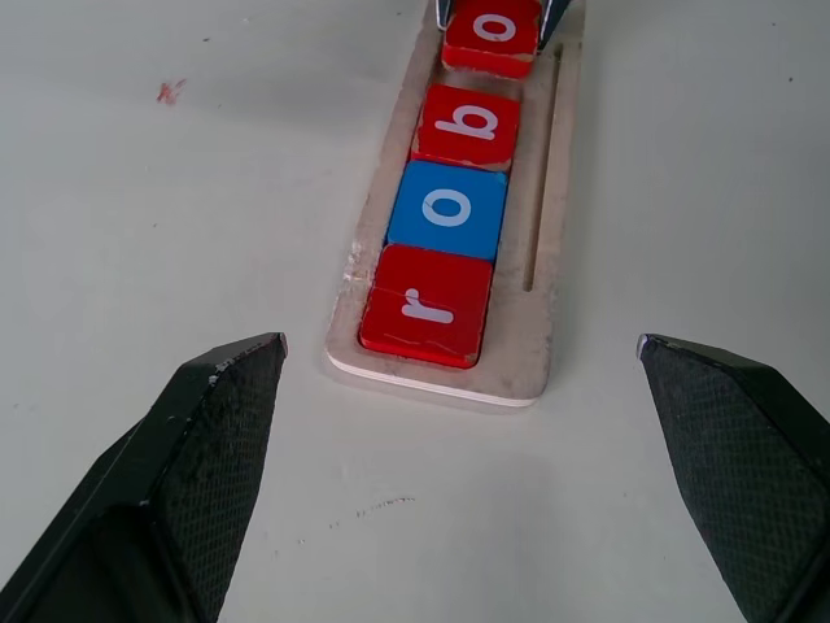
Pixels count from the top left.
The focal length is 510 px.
**Give the tile's coordinates in the camera frame, in inches, with axes x right, y down, z forward.**
(0.1, 0.0, 5.2)

